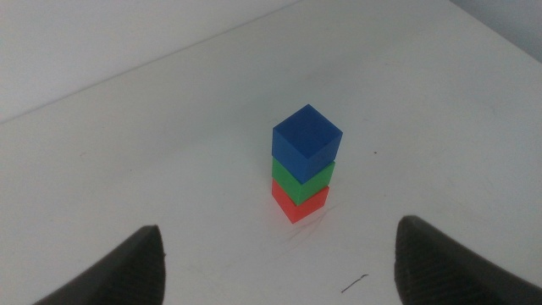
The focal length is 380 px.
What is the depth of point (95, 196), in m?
0.516
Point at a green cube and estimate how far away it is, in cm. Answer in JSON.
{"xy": [300, 191], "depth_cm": 41.5}
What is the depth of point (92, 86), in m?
0.629
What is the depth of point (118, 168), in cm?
54.1
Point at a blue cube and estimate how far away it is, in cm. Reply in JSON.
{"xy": [307, 136], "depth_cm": 36.9}
